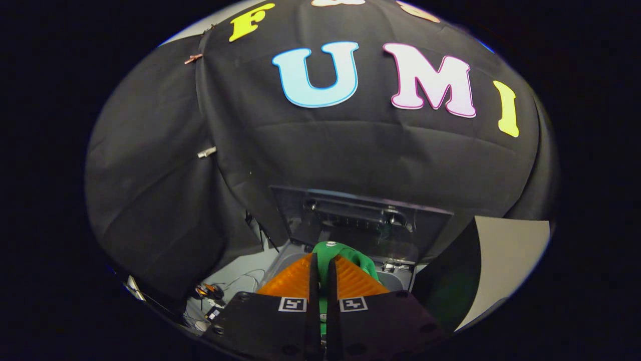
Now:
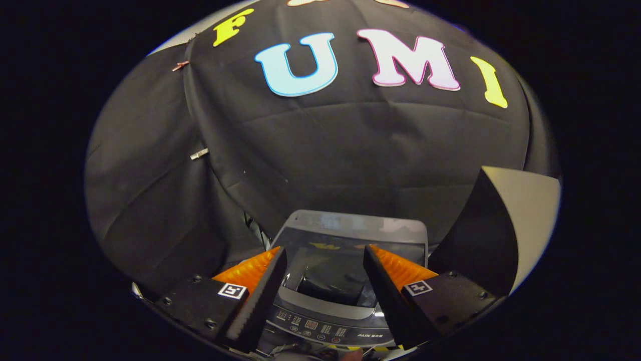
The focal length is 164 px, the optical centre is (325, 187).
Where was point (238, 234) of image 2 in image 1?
[238, 232]
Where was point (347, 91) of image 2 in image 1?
[364, 108]
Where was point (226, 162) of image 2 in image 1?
[233, 163]
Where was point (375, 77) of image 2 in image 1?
[394, 98]
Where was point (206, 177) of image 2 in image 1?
[211, 175]
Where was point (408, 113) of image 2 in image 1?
[419, 137]
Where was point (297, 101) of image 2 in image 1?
[312, 112]
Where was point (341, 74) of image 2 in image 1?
[360, 90]
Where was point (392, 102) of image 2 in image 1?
[406, 125]
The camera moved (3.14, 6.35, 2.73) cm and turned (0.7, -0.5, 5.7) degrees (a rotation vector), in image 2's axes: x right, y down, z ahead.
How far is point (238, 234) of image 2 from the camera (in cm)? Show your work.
Same point in image 1: (238, 232)
Lens distortion: too large to triangulate
Estimated depth ≈ 101.9 cm
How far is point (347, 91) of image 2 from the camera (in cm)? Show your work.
Same point in image 1: (364, 108)
Lens distortion: too large to triangulate
Estimated depth ≈ 46.8 cm
